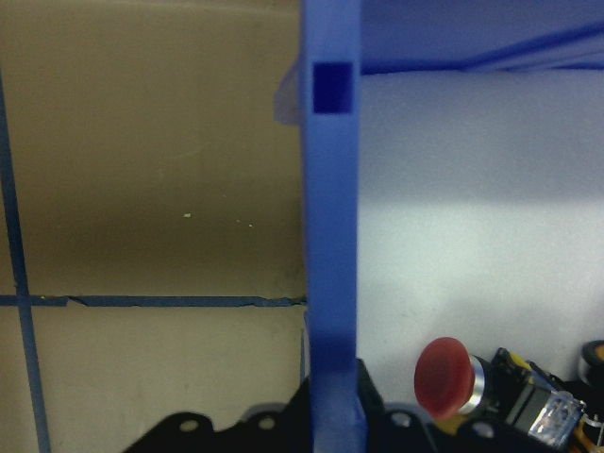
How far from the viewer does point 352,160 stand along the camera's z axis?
0.096 meters

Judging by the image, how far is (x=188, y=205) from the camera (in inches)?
13.52

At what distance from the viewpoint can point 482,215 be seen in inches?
12.37

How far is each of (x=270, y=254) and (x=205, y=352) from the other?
0.103 meters

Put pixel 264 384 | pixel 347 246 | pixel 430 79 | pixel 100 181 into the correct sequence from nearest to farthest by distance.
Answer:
pixel 347 246 → pixel 430 79 → pixel 100 181 → pixel 264 384

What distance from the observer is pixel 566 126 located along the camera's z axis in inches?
11.92

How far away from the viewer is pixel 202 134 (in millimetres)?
332

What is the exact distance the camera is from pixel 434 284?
32.3cm

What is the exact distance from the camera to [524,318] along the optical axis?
1.107 feet

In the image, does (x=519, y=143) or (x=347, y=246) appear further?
(x=519, y=143)

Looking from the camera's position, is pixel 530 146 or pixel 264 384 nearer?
pixel 530 146

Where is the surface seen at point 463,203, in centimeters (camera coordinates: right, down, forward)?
(11.2, -1.6, 31.1)

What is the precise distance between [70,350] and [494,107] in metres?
0.377

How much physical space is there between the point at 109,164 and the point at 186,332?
149 mm

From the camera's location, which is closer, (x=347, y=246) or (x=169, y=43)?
(x=347, y=246)

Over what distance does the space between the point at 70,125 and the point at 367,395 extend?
29.7 cm

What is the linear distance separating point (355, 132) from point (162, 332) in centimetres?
32.0

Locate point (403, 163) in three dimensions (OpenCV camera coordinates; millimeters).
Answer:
(67, -43, 299)

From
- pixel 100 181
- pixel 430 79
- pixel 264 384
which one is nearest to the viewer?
pixel 430 79

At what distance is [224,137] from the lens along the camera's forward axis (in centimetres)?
33.4

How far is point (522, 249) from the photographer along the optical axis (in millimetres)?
323

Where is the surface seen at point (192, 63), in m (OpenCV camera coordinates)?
(-0.083, -0.119, 0.319)

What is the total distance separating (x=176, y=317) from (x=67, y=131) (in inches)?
6.55
